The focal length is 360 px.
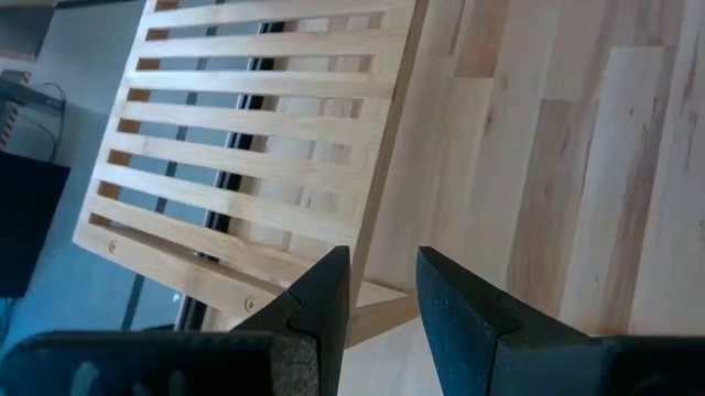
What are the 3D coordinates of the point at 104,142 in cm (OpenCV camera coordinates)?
(-21.1, -5.0, 29.7)

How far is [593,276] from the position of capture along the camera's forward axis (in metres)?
0.275

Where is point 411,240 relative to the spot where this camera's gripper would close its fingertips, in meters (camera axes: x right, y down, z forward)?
(0.044, 0.019, 0.233)

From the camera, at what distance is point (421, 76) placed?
1.212ft

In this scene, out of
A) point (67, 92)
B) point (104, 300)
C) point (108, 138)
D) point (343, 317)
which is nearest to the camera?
point (343, 317)

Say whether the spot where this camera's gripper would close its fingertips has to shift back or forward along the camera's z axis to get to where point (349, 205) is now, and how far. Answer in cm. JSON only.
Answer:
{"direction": "forward", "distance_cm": 7.8}

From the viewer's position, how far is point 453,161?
34.0 centimetres

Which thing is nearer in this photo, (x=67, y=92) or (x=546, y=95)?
(x=546, y=95)

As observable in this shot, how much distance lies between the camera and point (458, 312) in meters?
0.074

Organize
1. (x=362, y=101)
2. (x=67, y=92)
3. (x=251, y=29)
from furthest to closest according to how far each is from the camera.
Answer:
(x=67, y=92) > (x=251, y=29) > (x=362, y=101)

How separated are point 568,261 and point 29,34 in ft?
12.674

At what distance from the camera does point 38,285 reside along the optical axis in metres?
2.090

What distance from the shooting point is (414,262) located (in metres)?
0.338

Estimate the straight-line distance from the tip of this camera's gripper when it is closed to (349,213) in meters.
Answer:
0.079

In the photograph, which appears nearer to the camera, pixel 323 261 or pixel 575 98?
pixel 323 261

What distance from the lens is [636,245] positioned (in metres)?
0.267

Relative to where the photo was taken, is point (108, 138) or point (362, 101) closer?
point (362, 101)

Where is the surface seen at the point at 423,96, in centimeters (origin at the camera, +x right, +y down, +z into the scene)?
(7.0, -10.8, 36.5)

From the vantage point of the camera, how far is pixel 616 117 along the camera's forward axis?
288 millimetres

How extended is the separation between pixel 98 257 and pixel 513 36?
7.343 feet

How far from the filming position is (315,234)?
0.193m

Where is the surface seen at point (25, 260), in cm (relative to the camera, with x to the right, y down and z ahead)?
(-191.4, 34.4, 205.3)

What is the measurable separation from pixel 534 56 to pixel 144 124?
34.4 centimetres

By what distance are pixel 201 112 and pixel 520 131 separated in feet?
0.870

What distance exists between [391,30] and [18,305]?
2913mm

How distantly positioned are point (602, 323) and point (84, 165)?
2.584 m

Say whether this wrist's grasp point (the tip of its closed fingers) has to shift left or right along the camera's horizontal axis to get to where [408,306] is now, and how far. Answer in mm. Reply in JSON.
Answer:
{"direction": "right", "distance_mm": 35}
